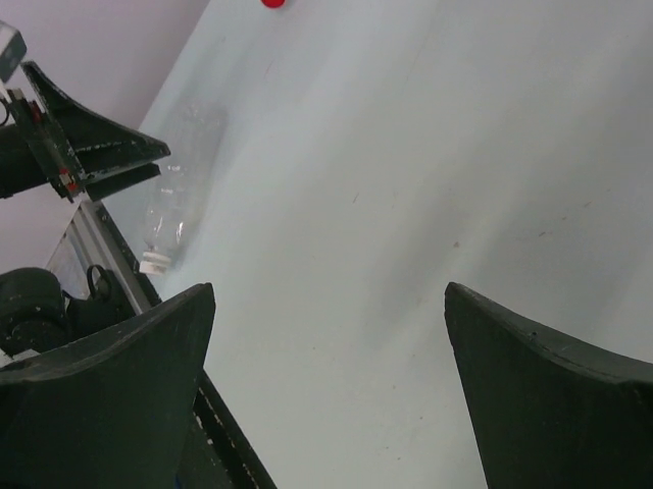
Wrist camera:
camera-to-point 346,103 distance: 401mm
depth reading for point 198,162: 531mm
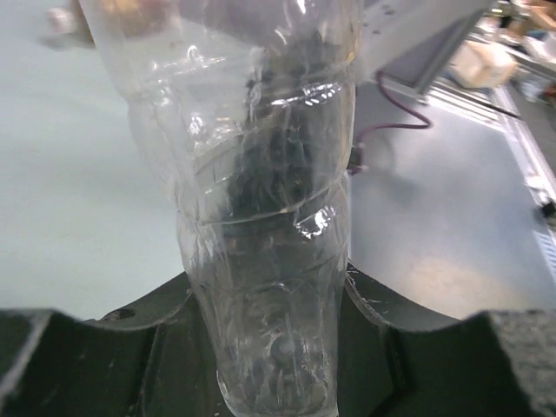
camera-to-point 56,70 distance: 446mm
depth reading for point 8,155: 353mm
